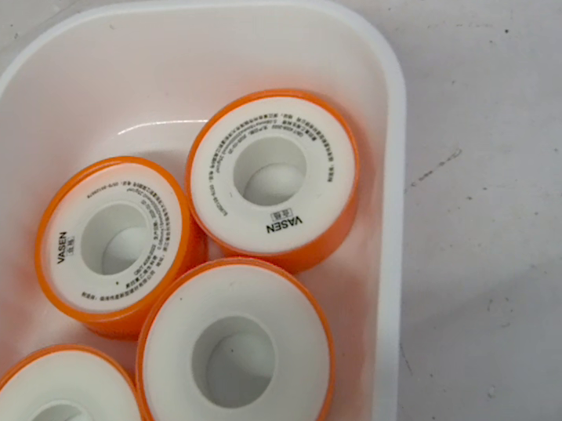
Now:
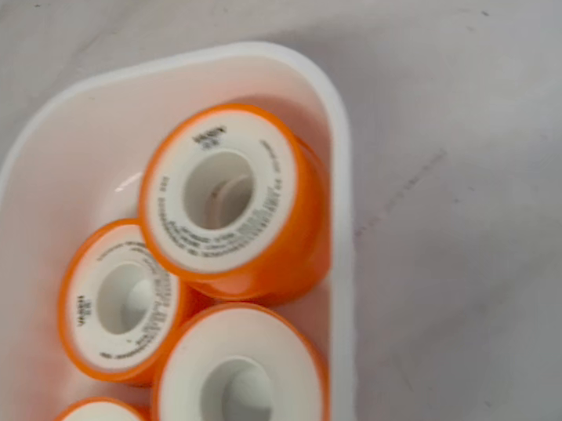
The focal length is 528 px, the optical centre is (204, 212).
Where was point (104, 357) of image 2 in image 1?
[86, 298]
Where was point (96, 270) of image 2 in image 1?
[84, 207]
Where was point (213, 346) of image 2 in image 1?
[214, 301]
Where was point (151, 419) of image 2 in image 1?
[133, 370]
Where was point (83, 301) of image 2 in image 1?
[65, 237]
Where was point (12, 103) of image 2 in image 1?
out of view
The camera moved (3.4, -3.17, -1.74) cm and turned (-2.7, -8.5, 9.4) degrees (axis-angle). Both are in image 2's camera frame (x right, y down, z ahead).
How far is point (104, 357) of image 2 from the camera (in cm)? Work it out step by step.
Same point in image 1: (86, 298)
Lens distortion: small, but non-square pixels can throw off triangulation
Estimated depth ≈ 23.7 cm
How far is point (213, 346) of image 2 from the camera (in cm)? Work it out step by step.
Same point in image 1: (214, 301)
Lens distortion: small, but non-square pixels can throw off triangulation
Estimated depth ≈ 21.4 cm
